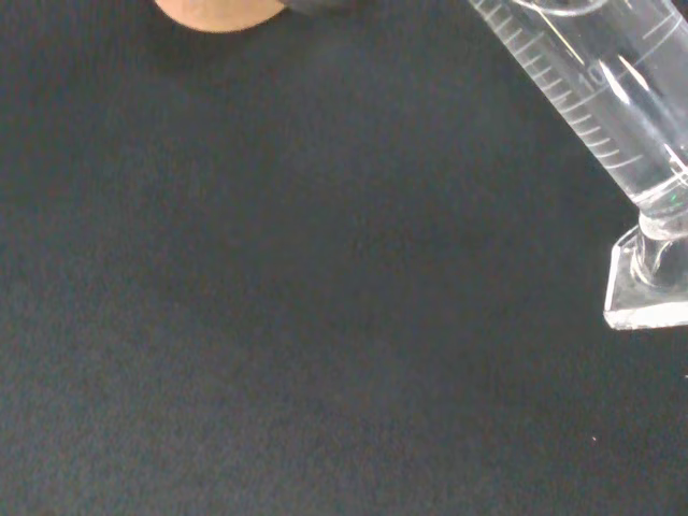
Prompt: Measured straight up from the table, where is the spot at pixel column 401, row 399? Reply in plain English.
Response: It's 0.000 m up.

